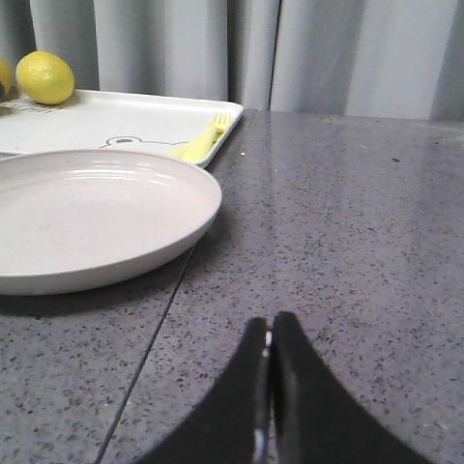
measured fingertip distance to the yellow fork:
400 millimeters.
